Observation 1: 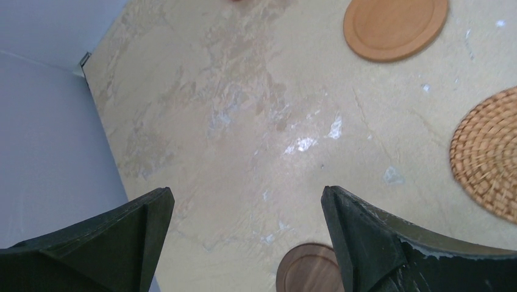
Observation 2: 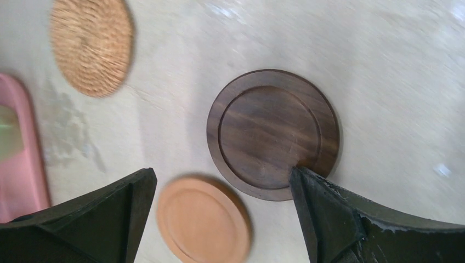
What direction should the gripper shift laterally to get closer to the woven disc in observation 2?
Left
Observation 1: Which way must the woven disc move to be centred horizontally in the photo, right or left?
Left
